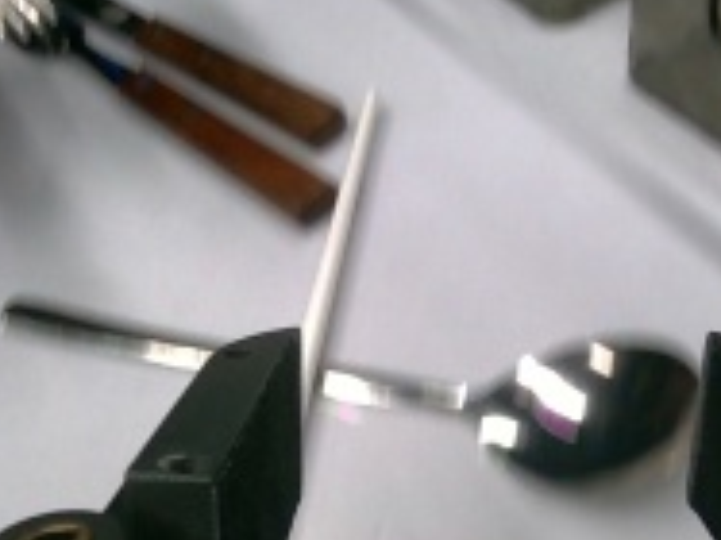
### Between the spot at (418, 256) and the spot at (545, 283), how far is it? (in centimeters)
It's about 3.5 cm.

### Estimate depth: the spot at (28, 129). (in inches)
That's 11.7 in.

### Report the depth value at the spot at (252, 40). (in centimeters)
30.6 cm from the camera.

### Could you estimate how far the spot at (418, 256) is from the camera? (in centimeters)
Roughly 22.4 cm from the viewpoint.

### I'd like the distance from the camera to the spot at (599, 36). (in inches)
10.6 in or so.

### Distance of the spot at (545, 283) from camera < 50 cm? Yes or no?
yes

